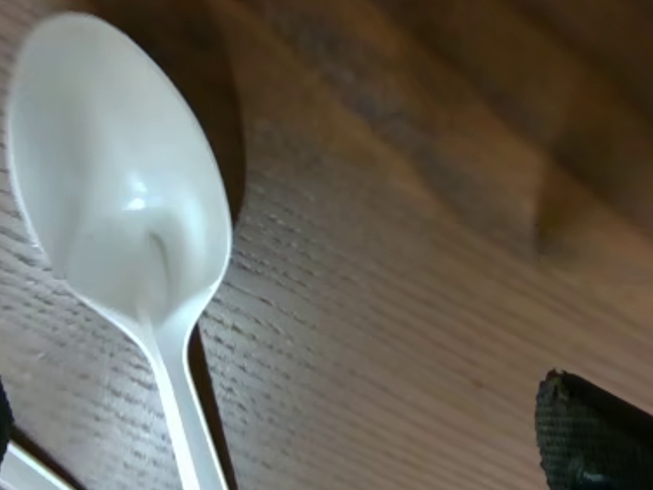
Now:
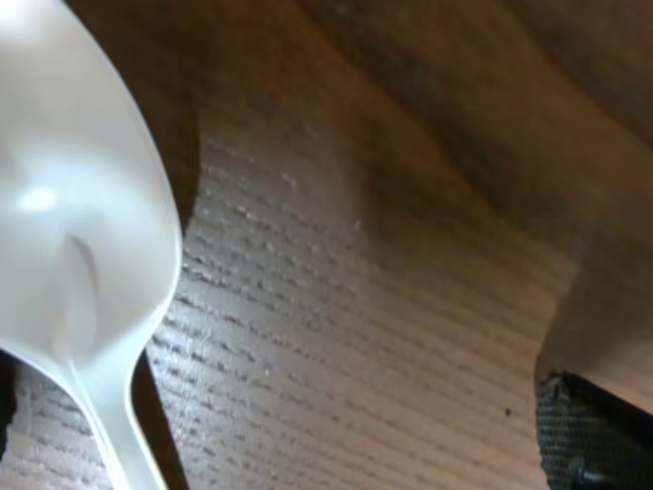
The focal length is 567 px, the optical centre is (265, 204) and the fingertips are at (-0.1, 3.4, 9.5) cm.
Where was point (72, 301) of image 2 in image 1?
[149, 279]
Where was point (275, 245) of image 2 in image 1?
[297, 244]
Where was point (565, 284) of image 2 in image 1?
[518, 280]
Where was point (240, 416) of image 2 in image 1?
[267, 378]
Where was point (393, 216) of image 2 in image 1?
[385, 224]
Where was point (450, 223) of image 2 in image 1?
[428, 231]
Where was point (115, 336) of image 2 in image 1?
[179, 305]
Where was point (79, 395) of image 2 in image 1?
[151, 350]
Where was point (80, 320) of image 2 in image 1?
[154, 293]
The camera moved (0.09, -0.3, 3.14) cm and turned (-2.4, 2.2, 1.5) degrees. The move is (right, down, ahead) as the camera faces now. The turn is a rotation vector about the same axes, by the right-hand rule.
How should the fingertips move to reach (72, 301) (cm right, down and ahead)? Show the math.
Match in image 1: (149, 279)
Lens distortion: small
With the camera's turn undone = (149, 279) rotated by (2.4, -2.2, -1.5) degrees = (128, 259)
Shift in x = 128 − 72 = 56 px
Pixels from centre = 128 − 265 = -137 px
Depth = (focal length × move right − pixels from centre × move ahead) ÷ shift = (567 × 0.09 − (-137) × 3.14) ÷ 56 = (51.03 − (-430.18)) ÷ 56 = 481.21 ÷ 56 = 8.6 cm
Right of the camera = (x − centre x) × depth ÷ focal length = (72 − 265) × 8.6 ÷ 567 = -2.9 cm
Down from the camera = (y − centre y) × depth ÷ focal length = (301 − 204) × 8.6 ÷ 567 = 1.5 cm
From the fingertips = (right, down, depth) − fingertips = (-2.9, 1.5, 8.6) − (-0.1, 3.4, 9.5) = (-2.8, -1.9, -0.9) cm
Between the fingers? no
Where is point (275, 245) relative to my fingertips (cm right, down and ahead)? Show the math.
Match in image 1: (297, 244)
Lens distortion: small
With the camera's turn undone = (297, 244) rotated by (2.4, -2.2, -1.5) degrees = (276, 220)
Shift in y = 220 − 245 = -25 px
Pixels from centre = 220 − 204 = 16 px
Depth = (focal length × move down − pixels from centre × move ahead) ÷ shift = (567 × (-0.3) − 16 × 3.14) ÷ (-25) = (-170.1 − 50.24) ÷ (-25) = -220.34 ÷ (-25) = 8.8 cm
Right of the camera = (x − centre x) × depth ÷ focal length = (275 − 265) × 8.8 ÷ 567 = 0.2 cm
Down from the camera = (y − centre y) × depth ÷ focal length = (245 − 204) × 8.8 ÷ 567 = 0.6 cm
From the fingertips = (right, down, depth) − fingertips = (0.2, 0.6, 8.8) − (-0.1, 3.4, 9.5) = (0.3, -2.8, -0.7) cm
Between the fingers? no
